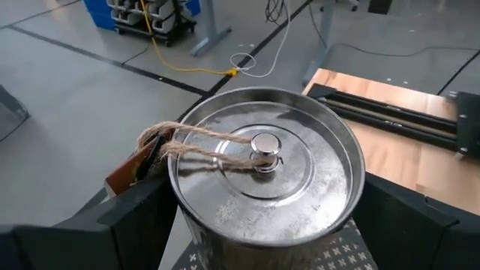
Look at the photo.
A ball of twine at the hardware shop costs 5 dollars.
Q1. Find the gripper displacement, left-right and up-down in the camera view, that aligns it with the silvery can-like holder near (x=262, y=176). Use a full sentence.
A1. Aiming the tool tip at the silvery can-like holder near (x=262, y=176) without moving forward requires 0.1 inches left and 0.3 inches up.

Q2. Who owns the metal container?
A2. The photo can't tell us who owns the metal container.

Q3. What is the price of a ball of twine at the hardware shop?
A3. A ball of twine costs 5 dollars.

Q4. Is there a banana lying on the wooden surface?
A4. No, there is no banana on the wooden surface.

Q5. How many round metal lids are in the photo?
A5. There is one round metal lid.

